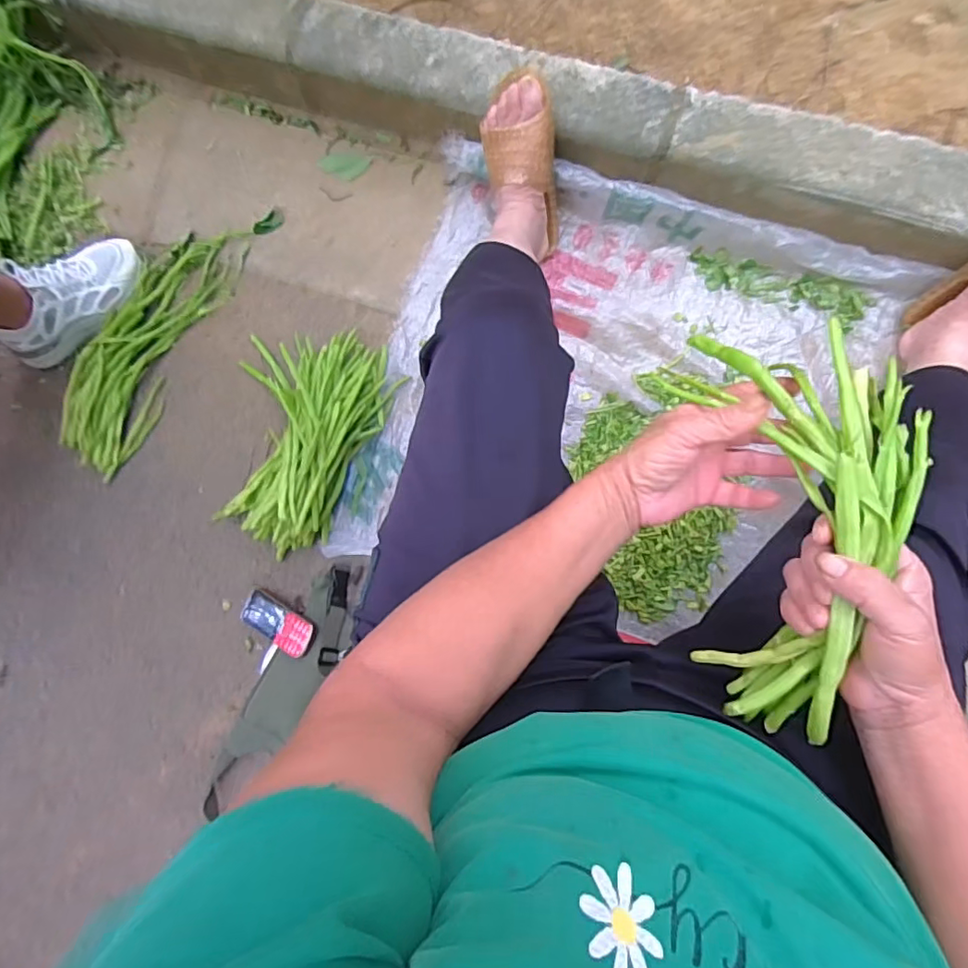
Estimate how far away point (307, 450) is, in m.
0.704
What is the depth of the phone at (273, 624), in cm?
77.9
